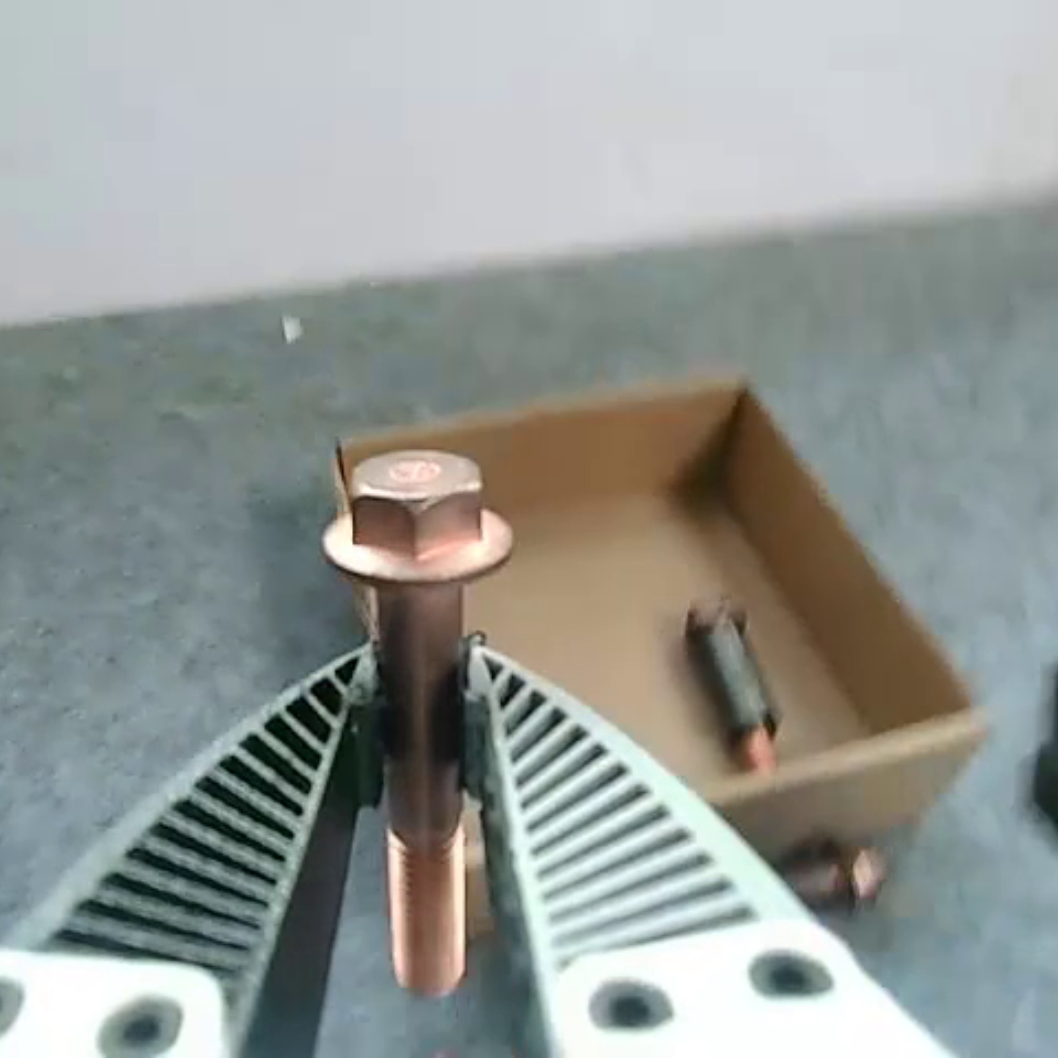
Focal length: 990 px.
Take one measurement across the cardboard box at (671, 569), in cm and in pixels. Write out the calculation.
Real span ≈ 17.9 cm
Edges: (510, 413), (920, 810)
Apparent span = sqrt((920 - 510)^2 + (810 - 413)^2) = 571 px
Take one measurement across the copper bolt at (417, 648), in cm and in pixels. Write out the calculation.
Real span ≈ 7.0 cm
Edges: (417, 452), (417, 990)
Apparent span = 990 - 452 = 538 px
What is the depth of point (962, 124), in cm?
50.8
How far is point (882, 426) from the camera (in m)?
0.425
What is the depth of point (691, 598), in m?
0.359
